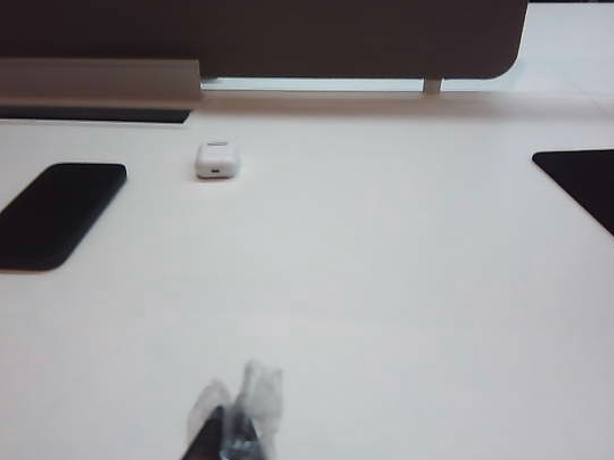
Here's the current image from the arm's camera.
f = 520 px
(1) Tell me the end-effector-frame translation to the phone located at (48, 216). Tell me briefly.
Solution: You'd move 19.3cm left, 15.0cm down and 31.0cm forward.
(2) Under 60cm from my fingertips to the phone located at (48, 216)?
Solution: yes
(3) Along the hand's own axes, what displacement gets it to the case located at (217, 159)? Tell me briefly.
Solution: You'd move 6.0cm left, 13.8cm down and 40.0cm forward.
